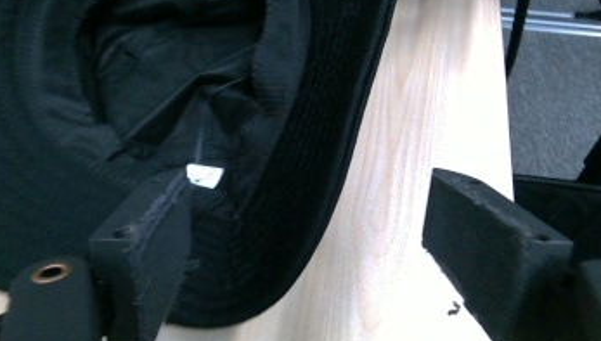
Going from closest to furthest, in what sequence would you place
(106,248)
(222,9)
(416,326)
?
1. (106,248)
2. (416,326)
3. (222,9)

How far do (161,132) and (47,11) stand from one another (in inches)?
3.92

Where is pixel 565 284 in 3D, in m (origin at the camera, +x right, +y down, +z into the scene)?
(0.048, 0.021, 0.071)

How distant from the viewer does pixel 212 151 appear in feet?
0.76

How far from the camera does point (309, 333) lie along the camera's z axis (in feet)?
0.61

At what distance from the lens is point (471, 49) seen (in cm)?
27.7

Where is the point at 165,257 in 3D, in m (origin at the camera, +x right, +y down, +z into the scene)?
(-0.030, 0.019, 0.080)

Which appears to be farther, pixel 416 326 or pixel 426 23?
pixel 426 23

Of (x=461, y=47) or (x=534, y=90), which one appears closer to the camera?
(x=461, y=47)

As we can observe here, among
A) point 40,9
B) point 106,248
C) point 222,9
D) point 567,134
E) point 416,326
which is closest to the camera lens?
point 106,248

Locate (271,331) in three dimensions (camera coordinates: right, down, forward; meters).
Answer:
(-0.015, 0.081, 0.188)

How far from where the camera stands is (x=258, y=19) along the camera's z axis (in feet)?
0.92

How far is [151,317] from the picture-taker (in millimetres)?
73

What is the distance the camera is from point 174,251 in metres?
0.09

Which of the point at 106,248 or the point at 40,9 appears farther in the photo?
the point at 40,9

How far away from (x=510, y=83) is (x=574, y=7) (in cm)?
42.1

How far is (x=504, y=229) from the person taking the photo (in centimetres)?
7.5

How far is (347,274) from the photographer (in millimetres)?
201

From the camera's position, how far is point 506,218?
0.248 ft

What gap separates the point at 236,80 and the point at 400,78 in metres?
0.11

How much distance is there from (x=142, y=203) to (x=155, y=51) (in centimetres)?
22.5

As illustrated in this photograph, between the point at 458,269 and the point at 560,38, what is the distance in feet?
4.67

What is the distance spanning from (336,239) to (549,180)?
289mm
